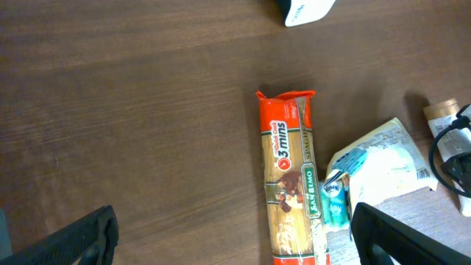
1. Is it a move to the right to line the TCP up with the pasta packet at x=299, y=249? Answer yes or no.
yes
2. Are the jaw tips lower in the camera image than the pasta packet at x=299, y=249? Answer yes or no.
no
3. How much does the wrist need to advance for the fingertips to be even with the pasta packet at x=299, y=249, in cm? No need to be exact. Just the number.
16
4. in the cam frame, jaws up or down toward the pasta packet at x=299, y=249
down
